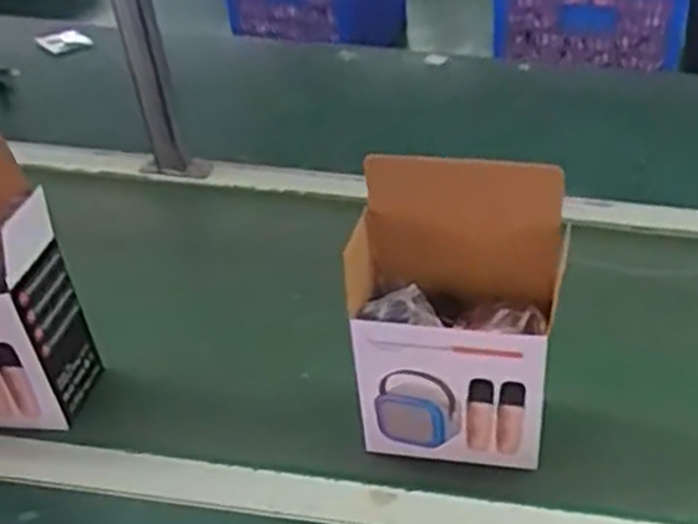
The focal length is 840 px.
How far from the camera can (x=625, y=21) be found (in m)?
2.716

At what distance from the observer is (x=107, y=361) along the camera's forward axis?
0.837 meters

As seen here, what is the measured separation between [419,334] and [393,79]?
90.5 centimetres

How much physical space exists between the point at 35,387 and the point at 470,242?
0.378 meters

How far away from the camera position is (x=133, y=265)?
3.051ft

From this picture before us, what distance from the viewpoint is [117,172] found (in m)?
1.109

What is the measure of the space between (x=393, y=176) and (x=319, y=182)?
420mm

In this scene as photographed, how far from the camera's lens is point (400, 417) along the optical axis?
2.144 ft

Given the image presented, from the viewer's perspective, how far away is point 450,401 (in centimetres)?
63.0

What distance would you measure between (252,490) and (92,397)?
201 millimetres

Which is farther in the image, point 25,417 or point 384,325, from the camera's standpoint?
point 25,417

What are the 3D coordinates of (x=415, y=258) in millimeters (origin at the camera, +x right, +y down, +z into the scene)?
(52, -2, 652)

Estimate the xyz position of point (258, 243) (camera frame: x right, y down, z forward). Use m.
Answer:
(-0.094, -0.017, 0.964)

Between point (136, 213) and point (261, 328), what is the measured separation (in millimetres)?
211

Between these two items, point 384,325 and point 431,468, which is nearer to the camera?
point 384,325

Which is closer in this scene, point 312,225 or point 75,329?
point 75,329

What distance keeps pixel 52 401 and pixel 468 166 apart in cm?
40.0

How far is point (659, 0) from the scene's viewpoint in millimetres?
2677

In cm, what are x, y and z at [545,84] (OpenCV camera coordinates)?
(31.8, -28.3, 137.2)

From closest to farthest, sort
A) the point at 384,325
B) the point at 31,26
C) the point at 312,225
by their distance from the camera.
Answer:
the point at 384,325, the point at 312,225, the point at 31,26

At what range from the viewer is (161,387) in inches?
32.81

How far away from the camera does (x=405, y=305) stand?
0.605 meters

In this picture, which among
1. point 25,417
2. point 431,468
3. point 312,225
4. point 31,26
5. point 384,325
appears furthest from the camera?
point 31,26
